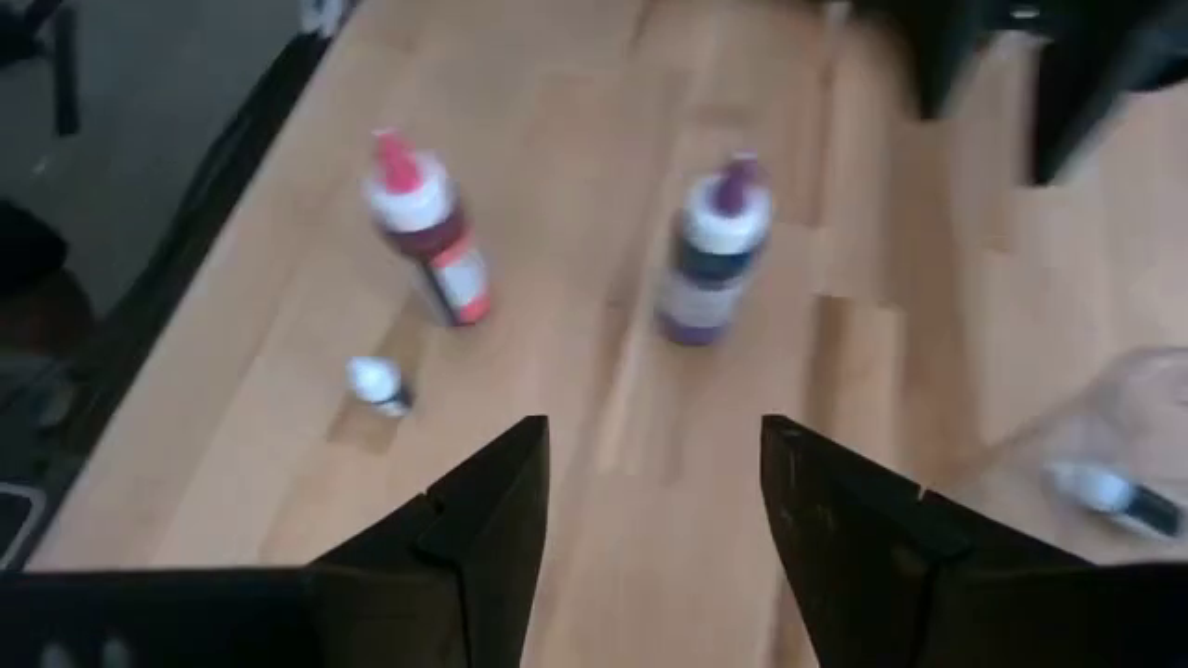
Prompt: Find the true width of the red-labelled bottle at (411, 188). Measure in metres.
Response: About 0.030 metres

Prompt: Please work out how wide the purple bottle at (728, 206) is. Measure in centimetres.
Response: About 3.1 centimetres

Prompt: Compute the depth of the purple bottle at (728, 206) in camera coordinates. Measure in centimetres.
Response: About 21.0 centimetres

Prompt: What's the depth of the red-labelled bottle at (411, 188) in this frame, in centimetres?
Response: About 21.6 centimetres

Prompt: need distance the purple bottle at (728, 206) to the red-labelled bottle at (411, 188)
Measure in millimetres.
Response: About 113 millimetres

